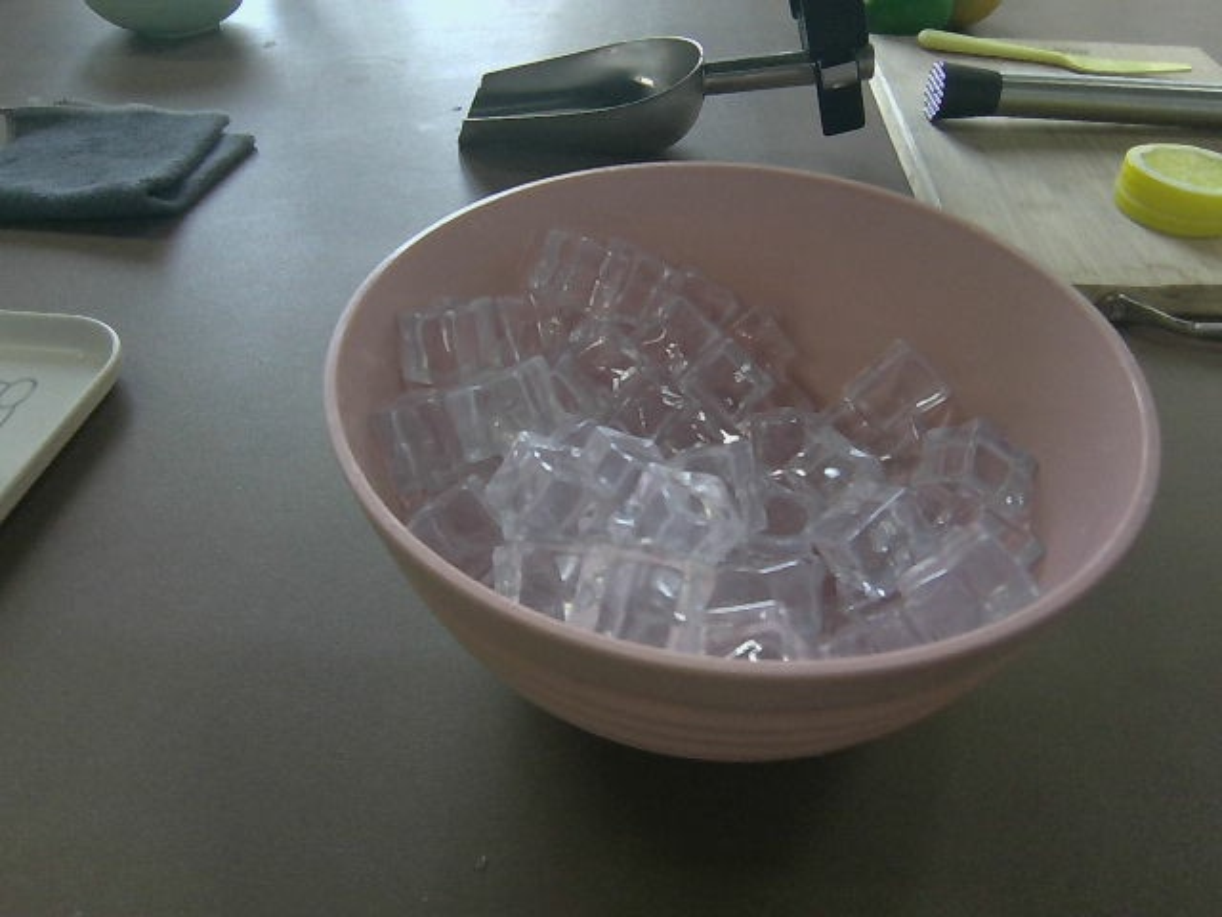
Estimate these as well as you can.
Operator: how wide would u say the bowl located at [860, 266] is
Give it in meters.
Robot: 0.178
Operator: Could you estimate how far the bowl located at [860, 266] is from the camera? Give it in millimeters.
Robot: 291
